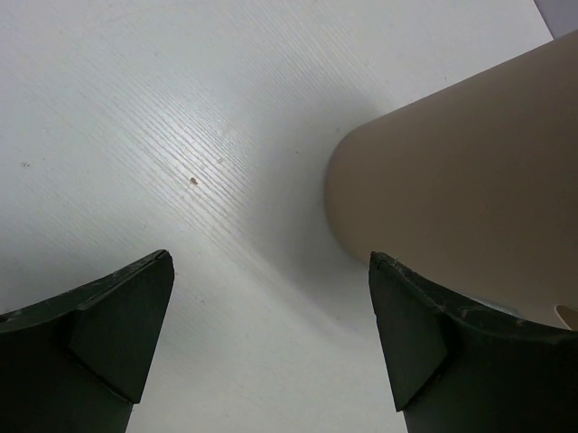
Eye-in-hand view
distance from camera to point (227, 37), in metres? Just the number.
0.305
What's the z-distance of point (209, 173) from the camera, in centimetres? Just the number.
30.4
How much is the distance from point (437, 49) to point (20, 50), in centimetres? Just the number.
40.2
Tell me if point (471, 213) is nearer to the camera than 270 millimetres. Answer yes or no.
yes
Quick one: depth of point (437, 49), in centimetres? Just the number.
40.3
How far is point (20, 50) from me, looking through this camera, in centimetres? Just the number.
24.7
